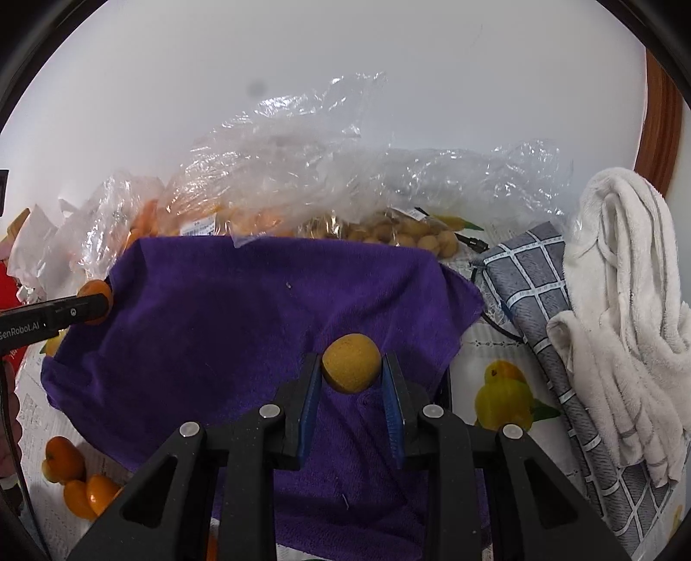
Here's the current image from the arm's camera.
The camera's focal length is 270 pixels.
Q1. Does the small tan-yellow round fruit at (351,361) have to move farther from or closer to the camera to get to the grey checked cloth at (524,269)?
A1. Farther.

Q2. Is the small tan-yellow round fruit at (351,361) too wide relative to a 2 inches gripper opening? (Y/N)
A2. N.

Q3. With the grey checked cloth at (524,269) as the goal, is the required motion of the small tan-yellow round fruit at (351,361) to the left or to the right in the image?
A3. Right.

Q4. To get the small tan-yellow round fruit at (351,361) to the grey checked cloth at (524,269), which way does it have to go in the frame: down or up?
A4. Up.

